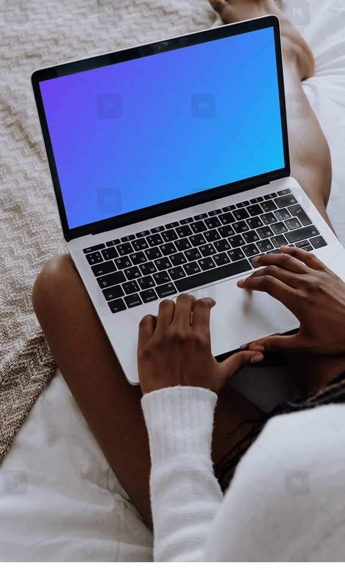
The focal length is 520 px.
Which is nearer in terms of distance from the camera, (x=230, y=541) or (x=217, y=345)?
(x=230, y=541)

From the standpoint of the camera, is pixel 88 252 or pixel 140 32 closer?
pixel 88 252

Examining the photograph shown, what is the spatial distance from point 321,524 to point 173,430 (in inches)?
7.7

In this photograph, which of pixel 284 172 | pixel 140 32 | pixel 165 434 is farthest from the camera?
pixel 140 32

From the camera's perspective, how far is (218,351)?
2.24 feet

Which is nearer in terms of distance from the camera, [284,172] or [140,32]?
[284,172]

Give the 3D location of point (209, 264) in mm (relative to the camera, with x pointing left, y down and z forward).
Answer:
(-54, -29, 747)

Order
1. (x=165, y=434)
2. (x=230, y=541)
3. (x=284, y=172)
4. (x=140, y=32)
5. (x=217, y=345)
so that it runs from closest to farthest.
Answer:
(x=230, y=541), (x=165, y=434), (x=217, y=345), (x=284, y=172), (x=140, y=32)

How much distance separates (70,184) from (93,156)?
50mm

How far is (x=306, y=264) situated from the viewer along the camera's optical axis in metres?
0.73

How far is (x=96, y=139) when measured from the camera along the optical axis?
70cm

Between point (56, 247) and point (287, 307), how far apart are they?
0.44 metres

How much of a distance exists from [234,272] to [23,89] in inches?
26.4

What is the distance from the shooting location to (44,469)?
0.72m

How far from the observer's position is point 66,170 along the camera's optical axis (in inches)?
27.9

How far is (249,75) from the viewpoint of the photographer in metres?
0.74

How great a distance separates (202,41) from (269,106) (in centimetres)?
14

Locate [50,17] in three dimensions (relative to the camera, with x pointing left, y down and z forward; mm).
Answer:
(287, -627, 1228)

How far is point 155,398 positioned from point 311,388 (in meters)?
0.23

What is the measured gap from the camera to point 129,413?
26.7 inches

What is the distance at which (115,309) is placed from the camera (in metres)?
0.71

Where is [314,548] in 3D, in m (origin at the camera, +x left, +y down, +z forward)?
(-0.12, 0.22, 0.43)

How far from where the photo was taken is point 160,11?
124 centimetres
